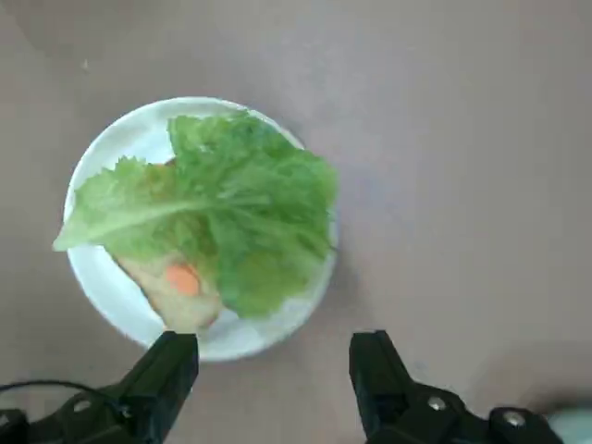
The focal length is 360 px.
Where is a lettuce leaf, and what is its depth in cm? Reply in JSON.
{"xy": [243, 201], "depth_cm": 21.6}
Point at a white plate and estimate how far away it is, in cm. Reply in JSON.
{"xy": [139, 134], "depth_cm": 23.4}
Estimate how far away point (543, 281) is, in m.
0.276
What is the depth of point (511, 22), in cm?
23.7
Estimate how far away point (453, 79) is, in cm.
24.4
